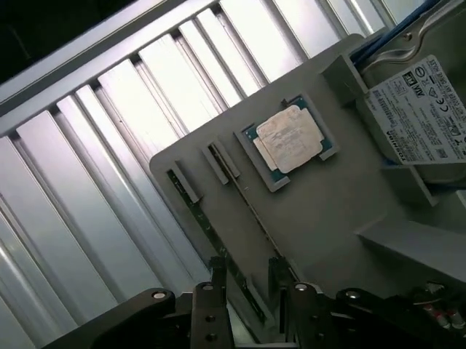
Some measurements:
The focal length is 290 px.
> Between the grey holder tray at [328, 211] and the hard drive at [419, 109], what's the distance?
approx. 102 mm
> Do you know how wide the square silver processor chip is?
approx. 49 mm
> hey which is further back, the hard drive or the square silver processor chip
the square silver processor chip
